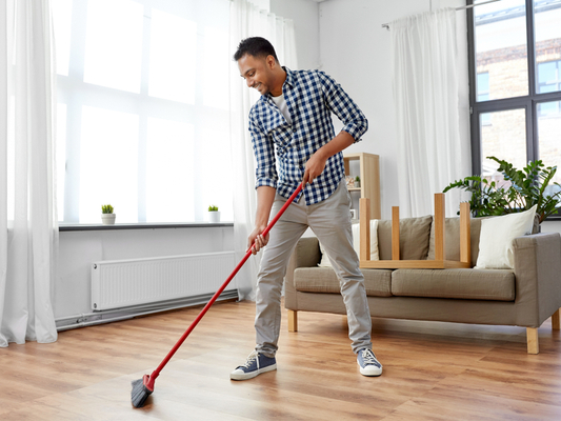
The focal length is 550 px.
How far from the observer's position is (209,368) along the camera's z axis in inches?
91.1

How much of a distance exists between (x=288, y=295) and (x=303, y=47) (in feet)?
10.5

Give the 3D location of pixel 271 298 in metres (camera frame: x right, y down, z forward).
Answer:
(-0.04, 0.35, 2.19)

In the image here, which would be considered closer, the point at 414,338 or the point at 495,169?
the point at 414,338

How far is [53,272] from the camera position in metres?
3.20

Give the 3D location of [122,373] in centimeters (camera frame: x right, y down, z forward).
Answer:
(-65, 67, 230)

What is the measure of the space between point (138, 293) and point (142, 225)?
0.46 m

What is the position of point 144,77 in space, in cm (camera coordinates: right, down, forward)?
(-102, -101, 420)

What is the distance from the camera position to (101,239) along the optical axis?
3688 millimetres

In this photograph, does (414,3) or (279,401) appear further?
(414,3)

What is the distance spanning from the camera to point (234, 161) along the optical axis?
456 cm

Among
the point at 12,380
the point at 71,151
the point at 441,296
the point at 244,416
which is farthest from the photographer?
the point at 71,151

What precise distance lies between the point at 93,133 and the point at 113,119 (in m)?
0.21

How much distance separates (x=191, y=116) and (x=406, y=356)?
285cm

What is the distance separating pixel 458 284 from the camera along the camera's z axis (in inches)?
102

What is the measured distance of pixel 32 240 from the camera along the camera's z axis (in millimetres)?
3123

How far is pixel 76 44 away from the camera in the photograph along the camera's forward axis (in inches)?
147

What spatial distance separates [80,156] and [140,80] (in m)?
0.81

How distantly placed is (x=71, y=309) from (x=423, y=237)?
220 centimetres

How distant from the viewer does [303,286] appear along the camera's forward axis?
3.09 meters

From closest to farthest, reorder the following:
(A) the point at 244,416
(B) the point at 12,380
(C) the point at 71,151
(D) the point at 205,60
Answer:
(A) the point at 244,416 < (B) the point at 12,380 < (C) the point at 71,151 < (D) the point at 205,60

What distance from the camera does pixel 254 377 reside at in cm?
214
